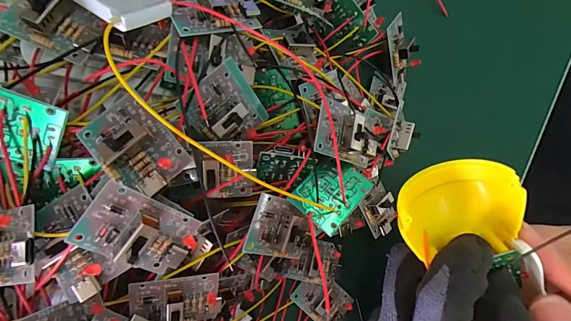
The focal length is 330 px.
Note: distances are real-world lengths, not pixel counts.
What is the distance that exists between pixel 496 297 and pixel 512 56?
168 mm

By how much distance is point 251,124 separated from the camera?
149 millimetres

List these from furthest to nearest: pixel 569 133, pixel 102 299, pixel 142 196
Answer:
pixel 569 133
pixel 102 299
pixel 142 196

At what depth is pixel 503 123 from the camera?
22.6 cm

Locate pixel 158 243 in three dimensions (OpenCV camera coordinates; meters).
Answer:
(-0.044, 0.029, 0.113)

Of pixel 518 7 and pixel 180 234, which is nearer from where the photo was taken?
pixel 180 234

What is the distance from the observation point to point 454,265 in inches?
5.27

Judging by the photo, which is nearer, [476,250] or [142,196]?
[142,196]

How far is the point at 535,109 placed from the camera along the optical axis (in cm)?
22.6

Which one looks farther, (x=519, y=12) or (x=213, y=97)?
(x=519, y=12)

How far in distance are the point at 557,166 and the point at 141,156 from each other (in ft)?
1.40

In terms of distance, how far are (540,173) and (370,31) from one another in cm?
30.6

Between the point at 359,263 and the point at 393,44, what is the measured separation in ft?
0.44

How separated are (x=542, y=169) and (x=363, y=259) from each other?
280 millimetres

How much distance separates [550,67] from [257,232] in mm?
236

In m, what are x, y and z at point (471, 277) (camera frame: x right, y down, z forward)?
(0.074, 0.047, 0.130)

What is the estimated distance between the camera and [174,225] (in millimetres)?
115

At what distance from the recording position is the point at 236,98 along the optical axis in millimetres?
138

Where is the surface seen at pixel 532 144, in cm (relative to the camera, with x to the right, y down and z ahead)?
(17.1, -1.1, 22.5)

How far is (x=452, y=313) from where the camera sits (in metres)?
0.12

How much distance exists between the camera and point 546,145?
0.36 meters

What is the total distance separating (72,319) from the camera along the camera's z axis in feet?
0.39

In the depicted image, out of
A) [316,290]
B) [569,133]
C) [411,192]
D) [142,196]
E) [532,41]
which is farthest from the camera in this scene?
[569,133]
